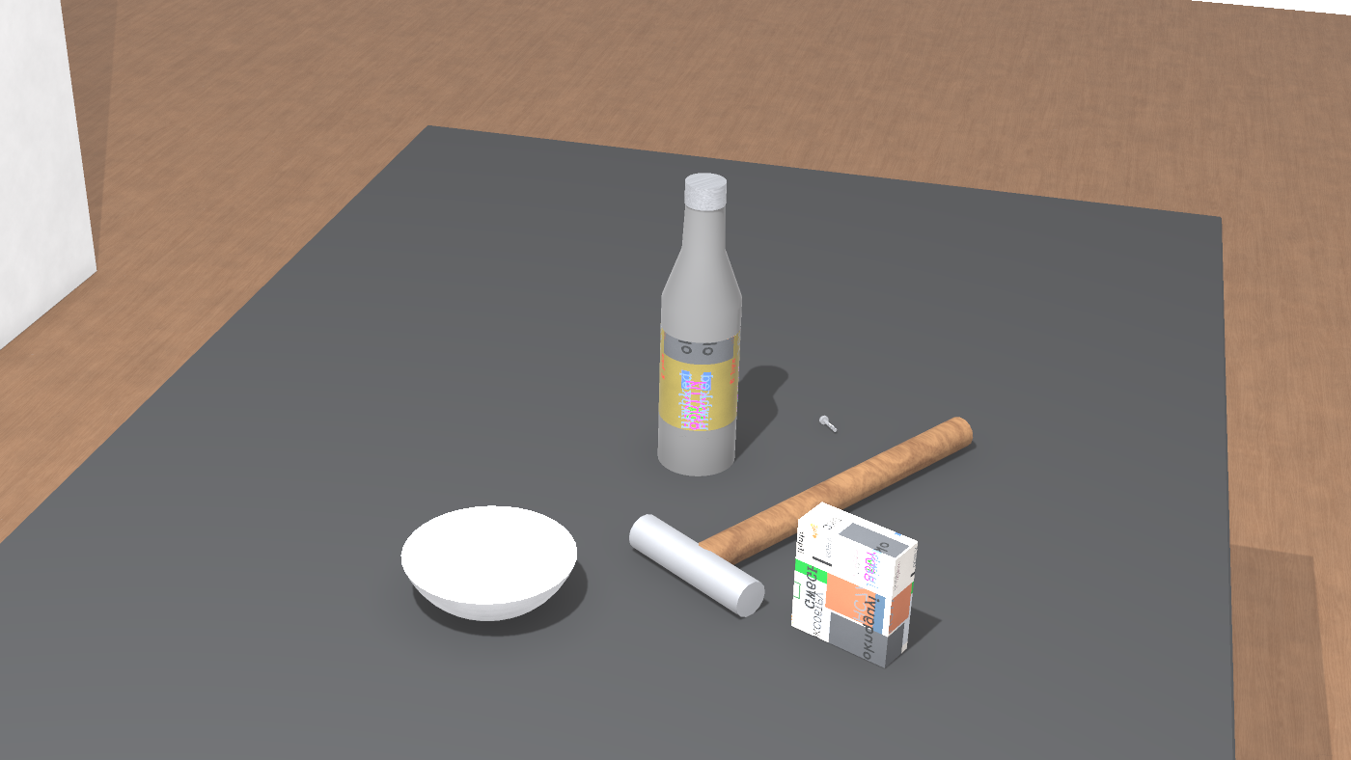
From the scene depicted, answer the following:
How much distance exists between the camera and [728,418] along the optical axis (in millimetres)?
1423

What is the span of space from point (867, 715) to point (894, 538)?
114 millimetres

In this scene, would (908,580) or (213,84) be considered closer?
(908,580)

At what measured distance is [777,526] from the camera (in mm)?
1340

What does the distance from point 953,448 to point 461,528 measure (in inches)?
15.58

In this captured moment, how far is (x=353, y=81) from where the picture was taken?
4673mm

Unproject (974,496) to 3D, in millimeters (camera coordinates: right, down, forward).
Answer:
(226, 88, 1420)

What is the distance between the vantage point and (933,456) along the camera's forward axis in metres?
1.44

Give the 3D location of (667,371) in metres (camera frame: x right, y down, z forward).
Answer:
(-0.006, -0.006, 1.406)

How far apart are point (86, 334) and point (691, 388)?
2.33 m

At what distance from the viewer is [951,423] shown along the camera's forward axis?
1.47m

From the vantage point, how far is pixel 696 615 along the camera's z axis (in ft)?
4.19

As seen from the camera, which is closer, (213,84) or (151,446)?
(151,446)

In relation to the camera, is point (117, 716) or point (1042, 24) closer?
point (117, 716)

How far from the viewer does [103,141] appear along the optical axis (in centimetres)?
428.3

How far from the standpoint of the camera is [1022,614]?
1287 mm

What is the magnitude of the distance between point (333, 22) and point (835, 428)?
3.86 metres
